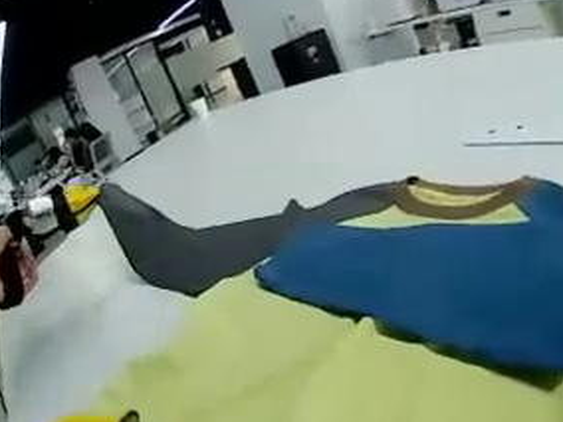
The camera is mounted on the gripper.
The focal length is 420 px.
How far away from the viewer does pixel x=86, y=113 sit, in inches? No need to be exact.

216

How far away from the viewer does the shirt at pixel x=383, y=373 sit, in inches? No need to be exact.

8

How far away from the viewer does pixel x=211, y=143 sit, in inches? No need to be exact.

43

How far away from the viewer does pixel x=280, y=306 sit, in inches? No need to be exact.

12

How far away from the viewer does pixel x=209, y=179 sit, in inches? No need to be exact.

30

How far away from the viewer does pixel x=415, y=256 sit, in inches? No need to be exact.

11

